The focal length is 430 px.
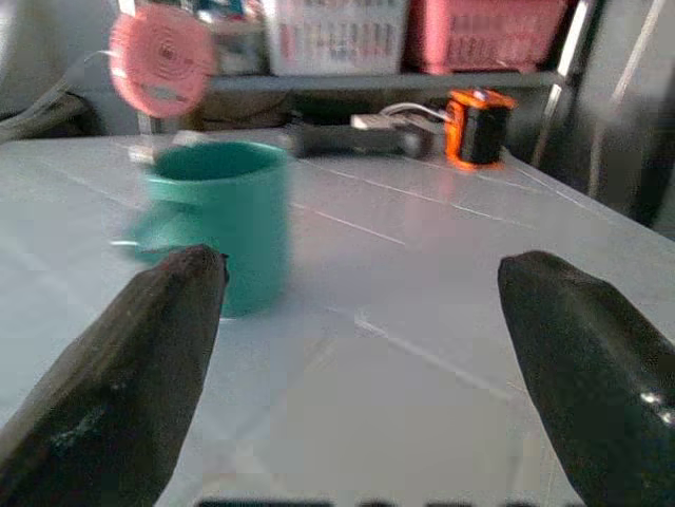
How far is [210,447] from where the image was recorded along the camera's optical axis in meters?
0.179

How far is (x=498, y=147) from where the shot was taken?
0.538m

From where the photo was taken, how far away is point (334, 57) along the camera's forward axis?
694mm

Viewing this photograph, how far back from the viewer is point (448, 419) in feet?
0.637

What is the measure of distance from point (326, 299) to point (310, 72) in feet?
1.750

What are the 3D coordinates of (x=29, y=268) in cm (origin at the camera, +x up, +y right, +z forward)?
(-1.4, -22.1, 30.4)

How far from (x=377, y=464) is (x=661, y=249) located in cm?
32.1

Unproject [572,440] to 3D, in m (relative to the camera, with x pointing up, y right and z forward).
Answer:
(-0.033, 0.040, 0.073)

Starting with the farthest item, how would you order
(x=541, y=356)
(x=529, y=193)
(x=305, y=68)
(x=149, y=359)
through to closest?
(x=305, y=68), (x=529, y=193), (x=541, y=356), (x=149, y=359)

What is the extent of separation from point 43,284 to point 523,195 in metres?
0.441

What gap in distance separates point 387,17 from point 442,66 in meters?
0.125

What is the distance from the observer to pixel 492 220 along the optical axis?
15.79 inches

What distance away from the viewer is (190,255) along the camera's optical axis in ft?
0.289

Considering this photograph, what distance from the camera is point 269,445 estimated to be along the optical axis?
18.0cm

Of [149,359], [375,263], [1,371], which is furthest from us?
[375,263]

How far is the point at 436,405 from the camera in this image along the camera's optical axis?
0.202m

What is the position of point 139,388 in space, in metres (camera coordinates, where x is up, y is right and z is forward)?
(-0.020, -0.028, 0.061)

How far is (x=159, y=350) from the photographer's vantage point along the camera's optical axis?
0.066 metres

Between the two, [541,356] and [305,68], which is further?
[305,68]

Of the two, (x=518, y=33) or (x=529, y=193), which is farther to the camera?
(x=518, y=33)

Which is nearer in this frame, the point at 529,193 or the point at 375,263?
the point at 375,263

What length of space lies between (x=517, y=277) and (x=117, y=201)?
42.2 centimetres

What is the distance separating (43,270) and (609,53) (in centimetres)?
84.7
